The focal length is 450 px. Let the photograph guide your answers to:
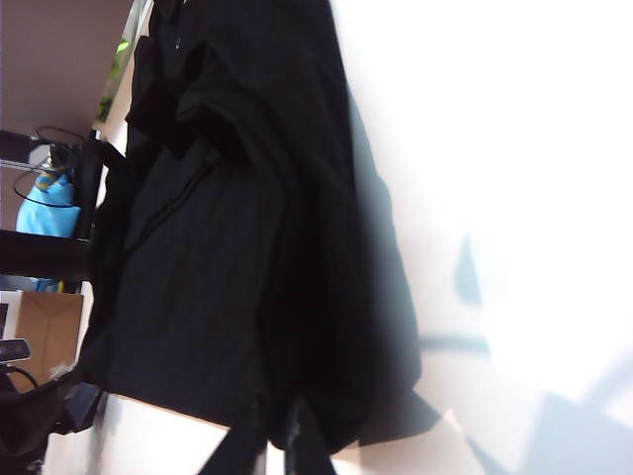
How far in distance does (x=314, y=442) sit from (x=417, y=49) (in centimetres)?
11.7

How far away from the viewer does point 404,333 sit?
5.20 inches

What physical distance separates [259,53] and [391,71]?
8.1 centimetres

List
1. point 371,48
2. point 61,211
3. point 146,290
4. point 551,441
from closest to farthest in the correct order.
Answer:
point 551,441
point 371,48
point 146,290
point 61,211

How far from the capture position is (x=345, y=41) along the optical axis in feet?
0.580

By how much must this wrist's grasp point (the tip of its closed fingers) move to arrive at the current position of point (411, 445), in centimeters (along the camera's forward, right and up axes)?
(2.9, 3.4, -2.1)

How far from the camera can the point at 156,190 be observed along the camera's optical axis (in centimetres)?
39.2

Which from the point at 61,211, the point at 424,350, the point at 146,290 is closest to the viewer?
the point at 424,350

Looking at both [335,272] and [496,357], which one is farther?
[335,272]

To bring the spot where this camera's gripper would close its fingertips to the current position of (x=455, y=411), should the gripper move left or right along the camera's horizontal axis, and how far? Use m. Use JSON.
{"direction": "right", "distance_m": 0.043}

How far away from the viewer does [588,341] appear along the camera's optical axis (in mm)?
90

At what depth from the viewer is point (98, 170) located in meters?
0.829

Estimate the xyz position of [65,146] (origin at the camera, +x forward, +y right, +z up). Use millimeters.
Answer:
(919, -521, 181)

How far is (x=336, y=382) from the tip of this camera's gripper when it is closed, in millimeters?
45

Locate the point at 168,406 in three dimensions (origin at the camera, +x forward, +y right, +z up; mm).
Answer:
(299, -102, -113)

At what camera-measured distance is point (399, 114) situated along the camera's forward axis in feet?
0.476

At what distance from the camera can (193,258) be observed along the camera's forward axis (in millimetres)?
299

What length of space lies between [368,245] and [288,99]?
7.3cm

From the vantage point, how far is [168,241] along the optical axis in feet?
1.144

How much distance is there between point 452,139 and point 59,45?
69.7 centimetres

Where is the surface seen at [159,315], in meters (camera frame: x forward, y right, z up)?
(0.339, -0.122, -0.059)

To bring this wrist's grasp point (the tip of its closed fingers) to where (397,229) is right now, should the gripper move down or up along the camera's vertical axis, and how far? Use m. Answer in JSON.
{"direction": "up", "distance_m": 0.039}

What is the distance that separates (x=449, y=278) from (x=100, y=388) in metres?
0.454

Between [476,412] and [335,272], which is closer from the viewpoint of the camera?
[476,412]

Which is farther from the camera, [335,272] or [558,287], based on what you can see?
[335,272]

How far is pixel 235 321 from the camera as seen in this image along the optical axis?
234 mm

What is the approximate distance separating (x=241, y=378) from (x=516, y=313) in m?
0.149
